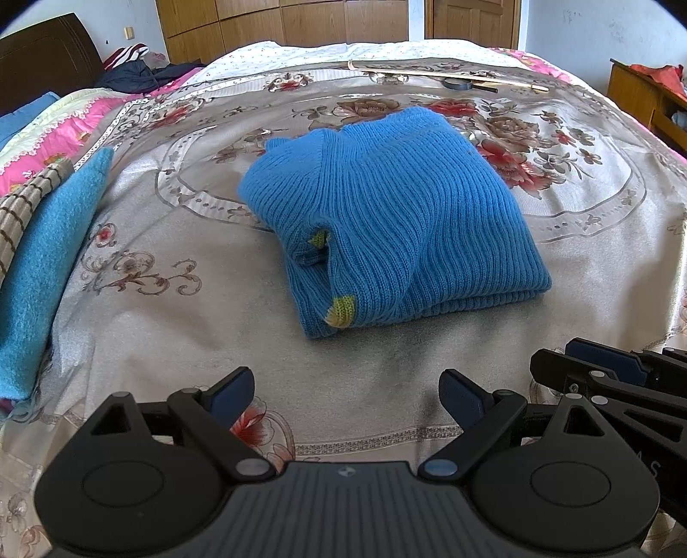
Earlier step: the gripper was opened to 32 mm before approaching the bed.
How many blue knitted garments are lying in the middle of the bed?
Just one
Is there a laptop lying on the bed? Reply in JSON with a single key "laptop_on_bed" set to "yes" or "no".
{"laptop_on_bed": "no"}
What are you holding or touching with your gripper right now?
My gripper isn't holding or touching anything.
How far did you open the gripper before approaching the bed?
I opened the gripper to 32 mm.
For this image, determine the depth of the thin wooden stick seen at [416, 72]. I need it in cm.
Looks like 55.6 cm.
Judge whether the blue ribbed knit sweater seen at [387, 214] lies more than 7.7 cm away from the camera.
Yes
